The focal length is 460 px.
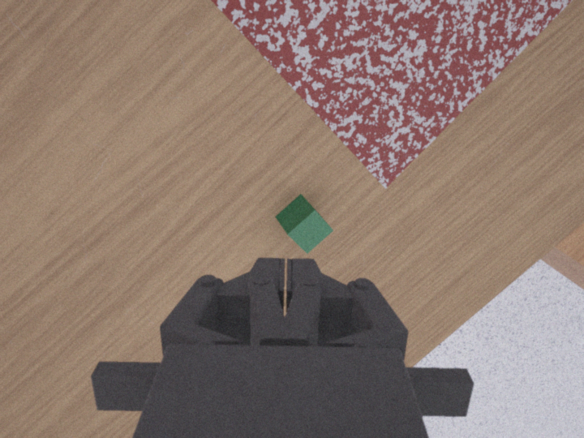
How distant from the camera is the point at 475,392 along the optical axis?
100.51 inches

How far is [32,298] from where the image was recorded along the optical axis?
27.8 centimetres

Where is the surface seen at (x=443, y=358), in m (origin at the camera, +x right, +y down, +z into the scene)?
(0.738, 0.682, 2.258)

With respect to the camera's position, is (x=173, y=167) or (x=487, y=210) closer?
(x=173, y=167)

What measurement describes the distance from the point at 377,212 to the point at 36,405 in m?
0.276

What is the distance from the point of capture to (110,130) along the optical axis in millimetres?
247

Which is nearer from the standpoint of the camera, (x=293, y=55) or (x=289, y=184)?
(x=293, y=55)

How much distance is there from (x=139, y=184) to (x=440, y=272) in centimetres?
27.1

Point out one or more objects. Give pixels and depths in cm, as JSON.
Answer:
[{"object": "block", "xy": [303, 224], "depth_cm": 29.7}]

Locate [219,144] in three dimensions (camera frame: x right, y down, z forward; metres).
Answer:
(-0.043, -0.044, 0.274)

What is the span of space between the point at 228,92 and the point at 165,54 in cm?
3.9

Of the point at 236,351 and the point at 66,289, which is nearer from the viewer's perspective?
the point at 236,351

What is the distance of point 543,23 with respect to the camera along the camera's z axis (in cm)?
31.7

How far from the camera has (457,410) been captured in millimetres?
108

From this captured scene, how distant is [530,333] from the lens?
2455 millimetres

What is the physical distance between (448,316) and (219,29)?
1.119ft

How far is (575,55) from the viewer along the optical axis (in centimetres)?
34.3

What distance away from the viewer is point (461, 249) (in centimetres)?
40.6
